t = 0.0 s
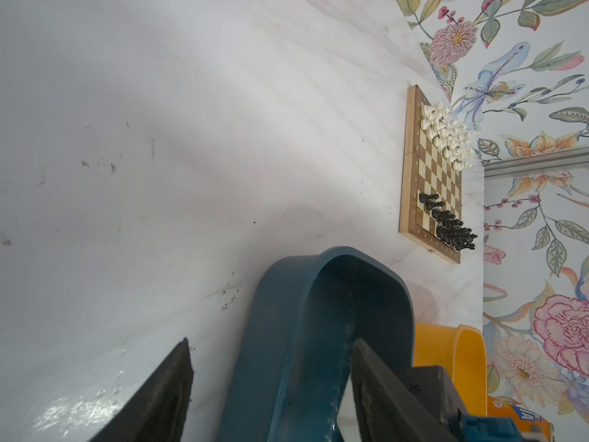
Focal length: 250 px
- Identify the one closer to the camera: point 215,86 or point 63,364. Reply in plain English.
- Between point 215,86 and point 63,364, the lens is nearest to point 63,364.
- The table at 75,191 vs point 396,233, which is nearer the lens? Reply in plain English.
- Comparing the table at 75,191 and point 396,233, the smaller distance from the camera belongs to the table at 75,191.
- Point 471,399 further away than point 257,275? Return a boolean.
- True
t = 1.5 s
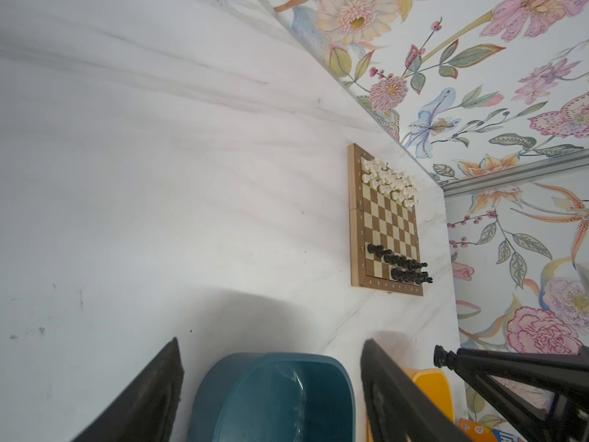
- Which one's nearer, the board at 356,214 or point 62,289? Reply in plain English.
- Of the two, the board at 356,214 and point 62,289, the one nearest the camera is point 62,289.
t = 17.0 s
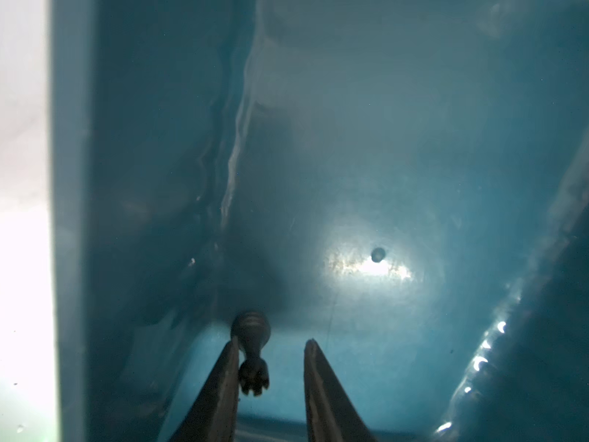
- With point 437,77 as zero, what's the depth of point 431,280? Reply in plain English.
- Measured from the camera, point 431,280 sits behind point 437,77 by 2.5 cm.
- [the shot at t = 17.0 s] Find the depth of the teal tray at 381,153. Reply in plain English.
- The z-distance from the camera to the teal tray at 381,153 is 10.0 cm.
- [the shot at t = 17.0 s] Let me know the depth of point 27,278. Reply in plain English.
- The depth of point 27,278 is 10.2 cm.
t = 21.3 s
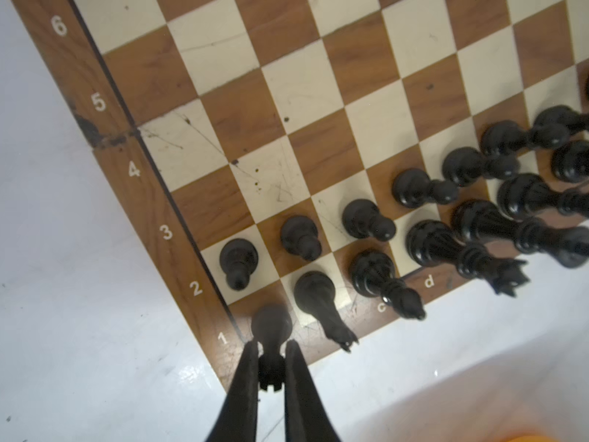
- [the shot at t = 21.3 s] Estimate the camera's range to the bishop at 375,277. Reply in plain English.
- The bishop at 375,277 lies at roughly 10.7 cm from the camera.
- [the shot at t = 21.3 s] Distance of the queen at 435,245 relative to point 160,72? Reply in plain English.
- The 3D distance between point 160,72 and the queen at 435,245 comes to 12.5 cm.
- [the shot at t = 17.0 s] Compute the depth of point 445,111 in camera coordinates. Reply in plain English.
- Point 445,111 appears at a camera distance of 9.8 cm.
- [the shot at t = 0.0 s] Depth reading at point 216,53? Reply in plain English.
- The camera is separated from point 216,53 by 18.7 cm.
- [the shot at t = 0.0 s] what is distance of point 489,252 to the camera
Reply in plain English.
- The camera depth at point 489,252 is 79.4 cm.
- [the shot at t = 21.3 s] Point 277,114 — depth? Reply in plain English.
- The camera sees point 277,114 at a depth of 9.6 cm.
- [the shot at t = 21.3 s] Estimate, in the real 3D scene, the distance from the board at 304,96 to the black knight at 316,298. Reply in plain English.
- The distance separating the board at 304,96 and the black knight at 316,298 is roughly 7.5 cm.
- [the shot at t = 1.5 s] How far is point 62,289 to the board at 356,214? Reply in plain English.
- The vector from point 62,289 to the board at 356,214 has a length of 38.3 cm.
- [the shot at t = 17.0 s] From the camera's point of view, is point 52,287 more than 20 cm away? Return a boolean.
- False
